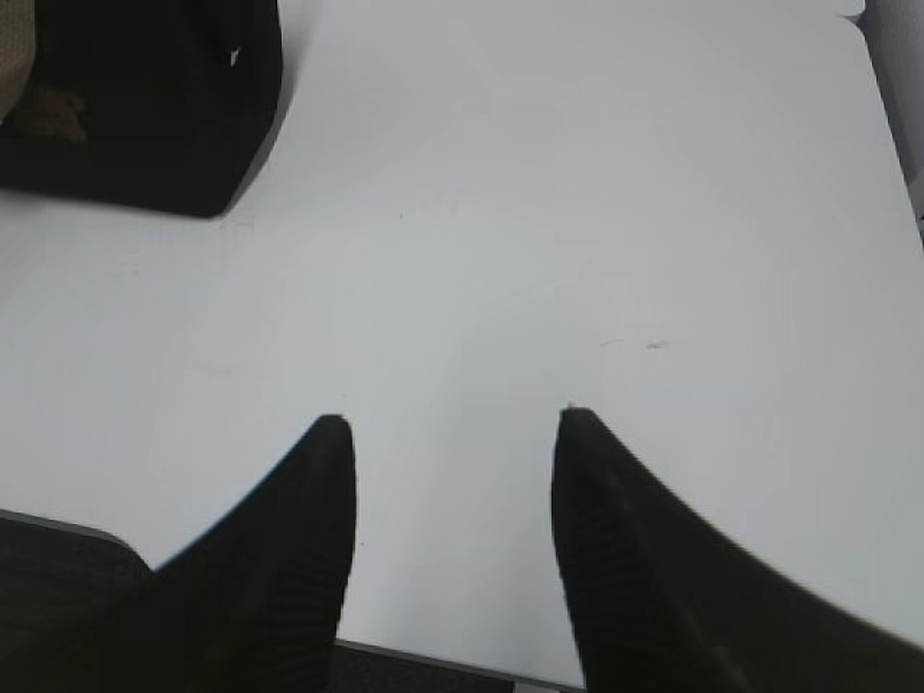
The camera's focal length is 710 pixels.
1. What's the left-right and up-down distance between where the gripper is pointing and the bag near (146, 109)?
Left: 6.1 inches, then up: 0.8 inches.
2. How far forward along the gripper's pointing direction does the bag near (146, 109) sit relative to the gripper's fingertips?
About 11.2 inches.
